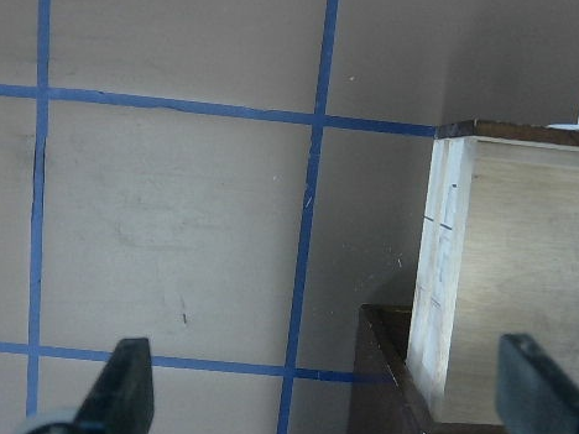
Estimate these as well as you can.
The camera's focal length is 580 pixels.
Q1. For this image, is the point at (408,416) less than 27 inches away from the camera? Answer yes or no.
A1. Yes.

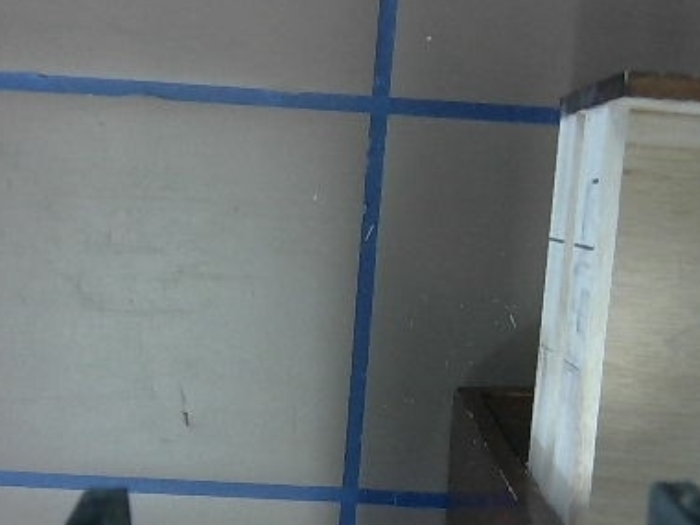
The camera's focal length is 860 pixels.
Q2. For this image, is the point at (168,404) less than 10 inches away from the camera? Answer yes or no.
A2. No.

